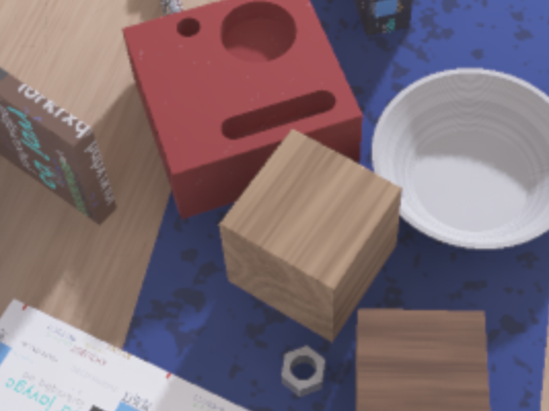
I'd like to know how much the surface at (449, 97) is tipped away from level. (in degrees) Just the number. 53
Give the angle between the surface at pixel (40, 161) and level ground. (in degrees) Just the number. 90
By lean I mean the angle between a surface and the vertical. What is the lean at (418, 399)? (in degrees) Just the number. 90
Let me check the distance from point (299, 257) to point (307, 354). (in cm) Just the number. 6
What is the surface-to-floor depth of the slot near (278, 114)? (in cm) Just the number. 2
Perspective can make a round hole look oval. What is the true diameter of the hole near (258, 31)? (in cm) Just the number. 4
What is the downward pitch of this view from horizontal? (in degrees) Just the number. 61
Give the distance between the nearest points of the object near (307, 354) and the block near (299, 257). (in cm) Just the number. 1
